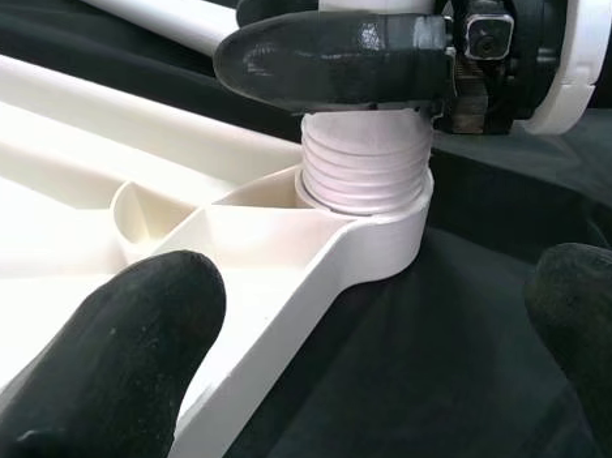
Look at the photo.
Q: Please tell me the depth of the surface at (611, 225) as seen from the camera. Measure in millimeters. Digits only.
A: 230
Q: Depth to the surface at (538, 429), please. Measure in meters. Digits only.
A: 0.157
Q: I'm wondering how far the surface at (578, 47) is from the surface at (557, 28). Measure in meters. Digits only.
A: 0.008
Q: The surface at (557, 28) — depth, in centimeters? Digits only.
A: 14.0
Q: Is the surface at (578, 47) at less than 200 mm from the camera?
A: yes
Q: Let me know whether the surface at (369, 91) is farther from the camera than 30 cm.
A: no
